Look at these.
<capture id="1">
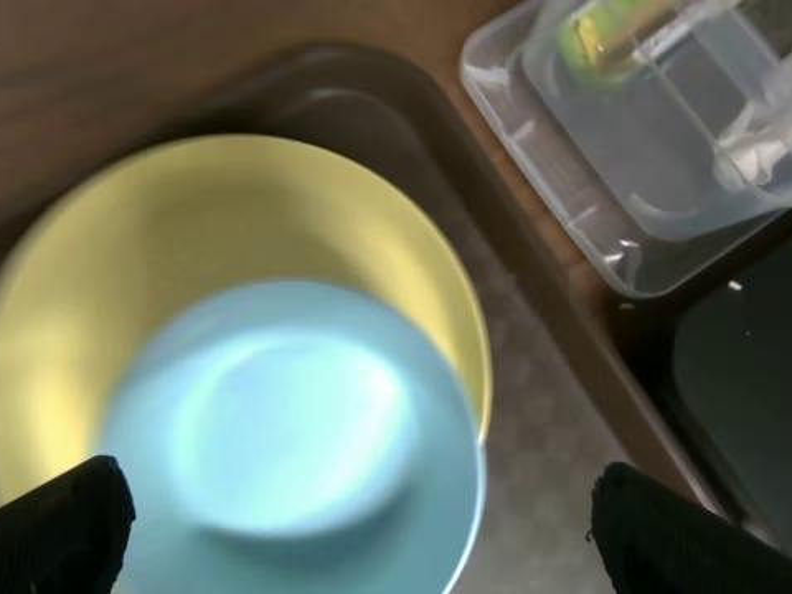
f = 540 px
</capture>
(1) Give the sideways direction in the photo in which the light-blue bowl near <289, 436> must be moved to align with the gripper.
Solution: Right.
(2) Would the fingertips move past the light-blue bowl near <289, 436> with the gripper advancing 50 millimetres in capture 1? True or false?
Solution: False.
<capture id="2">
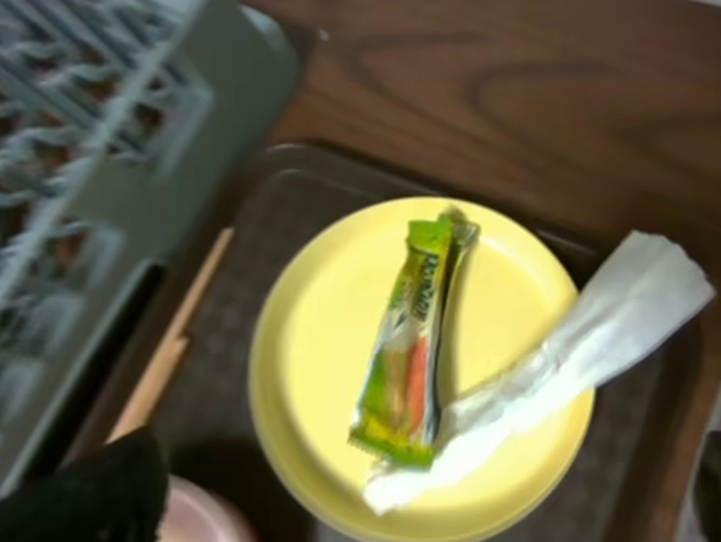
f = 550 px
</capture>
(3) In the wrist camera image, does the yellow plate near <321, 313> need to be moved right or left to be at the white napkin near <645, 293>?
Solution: Right.
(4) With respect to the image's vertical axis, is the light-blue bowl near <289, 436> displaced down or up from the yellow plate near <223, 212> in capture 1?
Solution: Down.
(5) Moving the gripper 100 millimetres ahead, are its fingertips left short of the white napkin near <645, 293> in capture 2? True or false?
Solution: True.
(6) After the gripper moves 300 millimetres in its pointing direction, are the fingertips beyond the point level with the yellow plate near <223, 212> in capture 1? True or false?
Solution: True.
